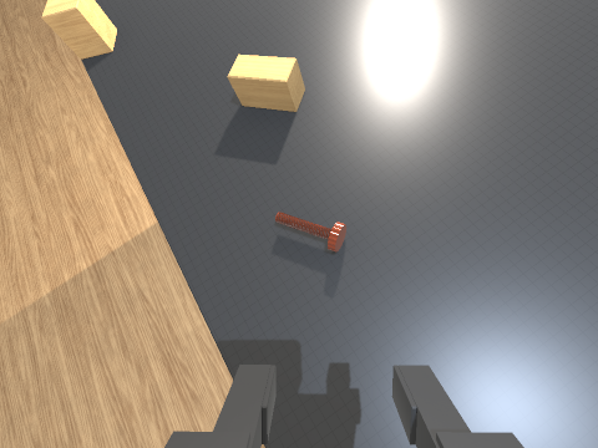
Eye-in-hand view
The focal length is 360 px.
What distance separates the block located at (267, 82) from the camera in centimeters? 41.1 cm
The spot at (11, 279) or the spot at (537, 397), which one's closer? The spot at (537, 397)
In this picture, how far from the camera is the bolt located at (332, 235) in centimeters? 33.6 cm
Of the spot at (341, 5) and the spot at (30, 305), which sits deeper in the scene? The spot at (30, 305)
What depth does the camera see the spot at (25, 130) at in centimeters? 171.3 cm
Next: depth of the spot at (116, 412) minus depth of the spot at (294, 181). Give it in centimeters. 66.6 cm
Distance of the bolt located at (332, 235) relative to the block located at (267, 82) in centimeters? 20.1 cm
